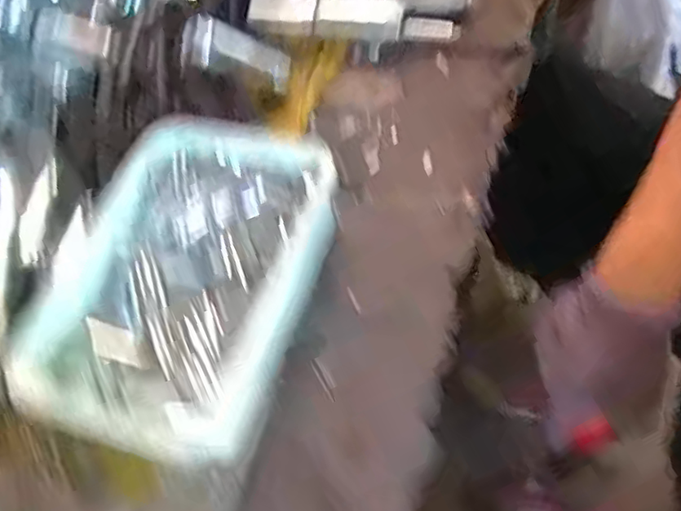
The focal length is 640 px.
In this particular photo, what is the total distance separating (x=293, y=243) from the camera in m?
0.34

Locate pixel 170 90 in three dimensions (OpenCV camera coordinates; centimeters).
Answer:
(-10.8, -10.4, 40.7)

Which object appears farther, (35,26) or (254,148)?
(35,26)

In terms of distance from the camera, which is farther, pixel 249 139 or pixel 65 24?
pixel 65 24

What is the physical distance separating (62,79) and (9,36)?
0.05m

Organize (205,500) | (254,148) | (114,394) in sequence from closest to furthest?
(205,500)
(114,394)
(254,148)

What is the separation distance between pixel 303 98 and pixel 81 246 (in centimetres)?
16.9

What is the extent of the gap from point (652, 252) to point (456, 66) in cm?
17.3

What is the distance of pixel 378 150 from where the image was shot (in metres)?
0.40

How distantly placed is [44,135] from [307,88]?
0.18 meters

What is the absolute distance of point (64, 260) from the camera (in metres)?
0.37

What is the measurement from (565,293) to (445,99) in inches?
5.75

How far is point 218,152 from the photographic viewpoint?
37.1cm

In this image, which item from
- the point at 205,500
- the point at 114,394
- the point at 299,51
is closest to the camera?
the point at 205,500

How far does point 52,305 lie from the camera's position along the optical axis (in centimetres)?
34.8

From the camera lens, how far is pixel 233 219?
0.36 metres

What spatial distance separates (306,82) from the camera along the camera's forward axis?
0.43 metres

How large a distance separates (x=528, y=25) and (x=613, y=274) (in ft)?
0.60

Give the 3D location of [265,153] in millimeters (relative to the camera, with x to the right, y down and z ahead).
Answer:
(-43, -58, 368)

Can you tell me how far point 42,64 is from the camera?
0.45m

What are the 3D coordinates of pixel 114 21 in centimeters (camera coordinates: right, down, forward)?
(-16.5, -17.1, 47.2)

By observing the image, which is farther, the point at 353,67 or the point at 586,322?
the point at 353,67

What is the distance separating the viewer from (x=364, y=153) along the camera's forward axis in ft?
1.29
